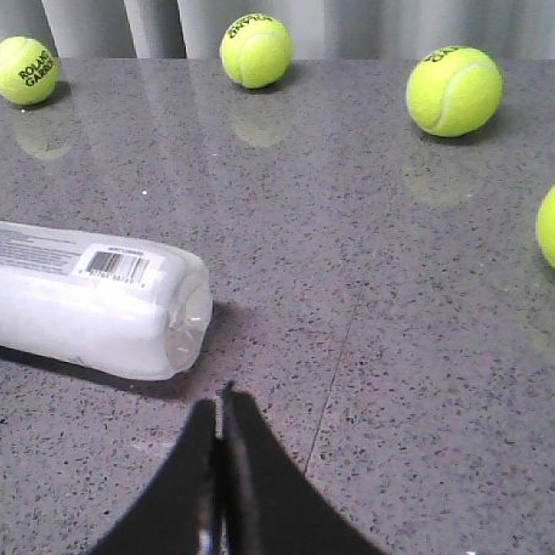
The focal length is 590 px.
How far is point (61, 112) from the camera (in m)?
0.626
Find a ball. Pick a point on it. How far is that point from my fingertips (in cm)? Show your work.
Where the fingertips would meet: pixel (224, 440), depth ~ 11.7 cm
Ball: pixel (454, 84), depth ~ 41.7 cm
Forward = object depth - fingertip depth = 41.7 - 11.7 = 30.0 cm
Right of the fingertips ~ 16.2 cm
Down from the fingertips ~ -16.7 cm
Straight-line distance = sqrt(forward**2 + right**2 + down**2) = sqrt(30.0**2 + 16.2**2 + (-16.7)**2) = 38.0 cm
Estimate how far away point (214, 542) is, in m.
0.073
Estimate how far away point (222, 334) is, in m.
0.338
